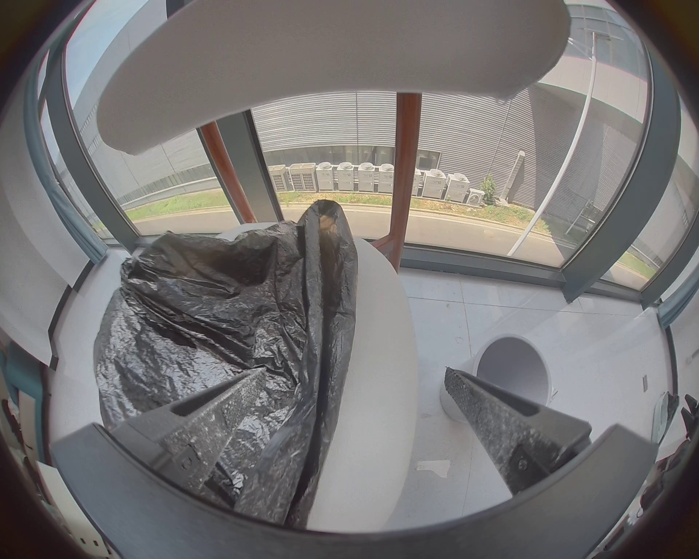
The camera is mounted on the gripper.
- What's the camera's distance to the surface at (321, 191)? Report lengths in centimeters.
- It's about 64.6 centimeters away.
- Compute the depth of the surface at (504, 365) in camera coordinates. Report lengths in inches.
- That's 14.7 inches.
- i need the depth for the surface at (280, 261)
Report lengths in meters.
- Around 0.184 meters.
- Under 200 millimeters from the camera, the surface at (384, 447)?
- yes
